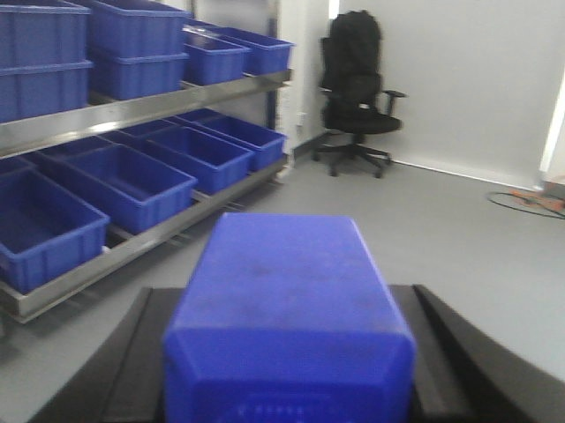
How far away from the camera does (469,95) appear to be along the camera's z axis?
3072mm

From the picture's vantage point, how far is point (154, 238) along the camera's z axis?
177.6 cm

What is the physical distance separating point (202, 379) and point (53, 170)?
76.47 inches

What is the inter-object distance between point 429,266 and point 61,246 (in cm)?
156.6

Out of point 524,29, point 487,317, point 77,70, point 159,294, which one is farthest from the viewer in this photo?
point 524,29

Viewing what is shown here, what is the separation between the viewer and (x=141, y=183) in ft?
6.83

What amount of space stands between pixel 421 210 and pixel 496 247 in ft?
1.62

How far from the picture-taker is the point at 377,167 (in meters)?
3.26

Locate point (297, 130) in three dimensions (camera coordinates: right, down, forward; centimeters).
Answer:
(10.5, -46.9, 308.3)

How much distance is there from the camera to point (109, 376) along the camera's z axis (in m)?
0.08

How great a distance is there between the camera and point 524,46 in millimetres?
2816

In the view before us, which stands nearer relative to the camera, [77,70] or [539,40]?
[77,70]

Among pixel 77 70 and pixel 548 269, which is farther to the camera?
pixel 548 269

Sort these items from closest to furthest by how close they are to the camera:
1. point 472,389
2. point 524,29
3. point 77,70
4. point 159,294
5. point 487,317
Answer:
point 472,389, point 159,294, point 77,70, point 487,317, point 524,29

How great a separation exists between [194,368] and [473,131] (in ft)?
11.12

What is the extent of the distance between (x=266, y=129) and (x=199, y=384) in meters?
2.60

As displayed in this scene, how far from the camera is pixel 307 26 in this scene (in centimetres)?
283.9

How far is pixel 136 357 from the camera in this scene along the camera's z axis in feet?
0.27

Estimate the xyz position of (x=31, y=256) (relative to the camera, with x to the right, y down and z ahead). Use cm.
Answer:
(-76.0, 17.9, 134.0)

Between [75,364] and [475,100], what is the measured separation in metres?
2.86

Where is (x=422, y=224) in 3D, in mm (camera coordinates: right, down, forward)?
(794, 154, 2489)

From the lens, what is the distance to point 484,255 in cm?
220.1
